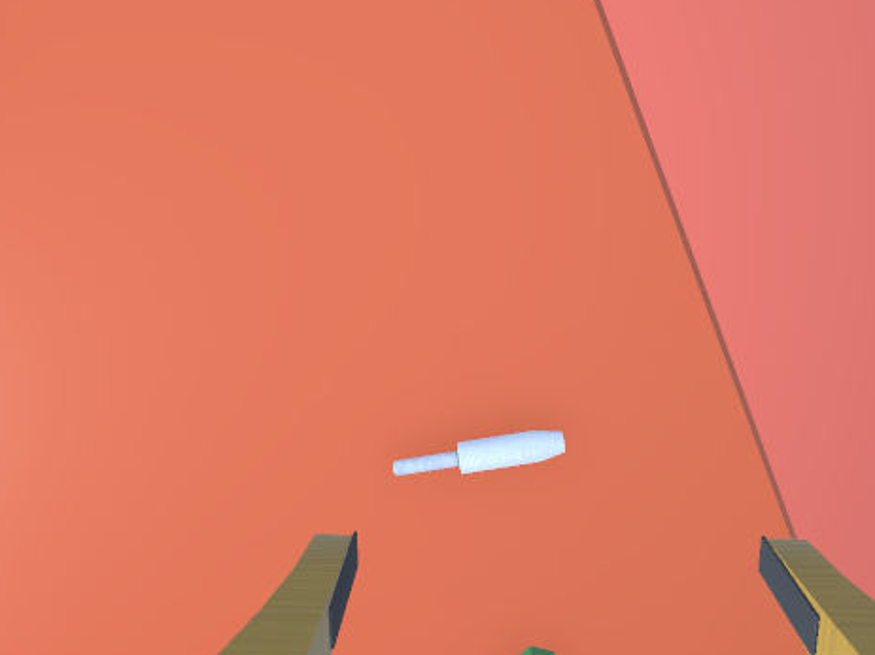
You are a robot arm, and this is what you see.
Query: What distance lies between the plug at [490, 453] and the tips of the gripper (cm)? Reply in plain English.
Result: The plug at [490, 453] is located 6.0 cm from the end effector's fingertips.
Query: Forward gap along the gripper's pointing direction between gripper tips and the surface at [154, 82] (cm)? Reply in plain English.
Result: The surface at [154, 82] lies ahead of the gripper tips, along the gripper axis, by 6.3 cm.
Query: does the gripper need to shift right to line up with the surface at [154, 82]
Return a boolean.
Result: False
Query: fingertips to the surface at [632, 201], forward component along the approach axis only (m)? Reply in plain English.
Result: Moving straight along its axis, the tool tip reaches the level of the surface at [632, 201] after 0.067 m.
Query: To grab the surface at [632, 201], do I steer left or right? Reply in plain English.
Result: Relative to my fingers, the surface at [632, 201] is on my right.
